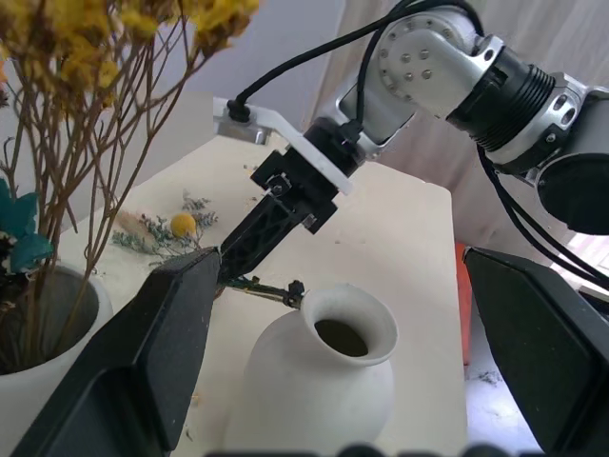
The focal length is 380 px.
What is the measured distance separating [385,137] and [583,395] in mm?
225

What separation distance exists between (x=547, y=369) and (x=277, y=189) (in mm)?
201

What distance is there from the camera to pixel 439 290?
0.438 meters

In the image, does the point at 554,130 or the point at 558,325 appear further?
the point at 554,130

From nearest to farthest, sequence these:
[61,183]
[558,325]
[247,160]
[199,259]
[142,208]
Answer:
1. [558,325]
2. [199,259]
3. [61,183]
4. [142,208]
5. [247,160]

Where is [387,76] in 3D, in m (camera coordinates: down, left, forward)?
(-0.103, -0.054, 0.247)

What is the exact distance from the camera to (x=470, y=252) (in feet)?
0.331

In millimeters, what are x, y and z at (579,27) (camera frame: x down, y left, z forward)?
(-634, -847, 1142)

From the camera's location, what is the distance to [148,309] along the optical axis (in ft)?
0.216

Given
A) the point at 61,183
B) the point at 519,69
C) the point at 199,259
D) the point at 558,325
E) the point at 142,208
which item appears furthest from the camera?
the point at 142,208

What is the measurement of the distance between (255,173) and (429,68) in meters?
0.130

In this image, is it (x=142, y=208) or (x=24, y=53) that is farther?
(x=142, y=208)

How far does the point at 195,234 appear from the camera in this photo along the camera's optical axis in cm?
40.8

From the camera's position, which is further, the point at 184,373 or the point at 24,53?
the point at 24,53

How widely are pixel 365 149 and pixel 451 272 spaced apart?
10.88 inches

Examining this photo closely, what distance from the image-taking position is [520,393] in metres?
0.076

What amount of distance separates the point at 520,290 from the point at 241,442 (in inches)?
6.68

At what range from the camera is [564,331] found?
65 mm

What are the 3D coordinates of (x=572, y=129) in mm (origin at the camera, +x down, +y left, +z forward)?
(-64, -169, 233)

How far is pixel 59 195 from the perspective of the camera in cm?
13.8

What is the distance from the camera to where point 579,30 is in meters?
1.147

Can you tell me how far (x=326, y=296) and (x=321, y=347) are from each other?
3.5cm

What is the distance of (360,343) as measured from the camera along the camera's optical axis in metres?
0.193
